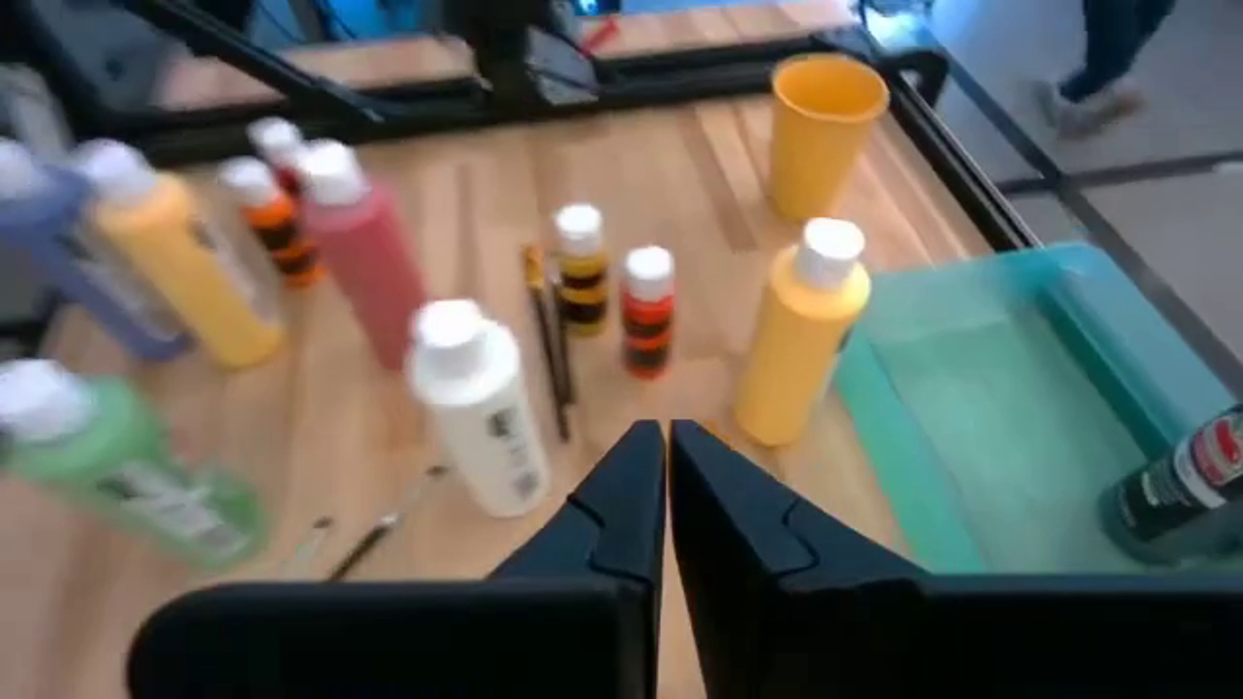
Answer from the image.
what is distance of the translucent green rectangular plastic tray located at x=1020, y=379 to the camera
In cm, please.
42.5
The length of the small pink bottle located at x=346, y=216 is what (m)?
0.118
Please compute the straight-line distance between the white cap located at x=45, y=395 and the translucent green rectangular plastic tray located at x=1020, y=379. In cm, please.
53.2
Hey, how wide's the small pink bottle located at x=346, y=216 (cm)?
4.7
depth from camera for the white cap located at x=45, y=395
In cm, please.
24.4
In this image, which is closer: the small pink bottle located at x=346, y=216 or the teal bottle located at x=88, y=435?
teal bottle
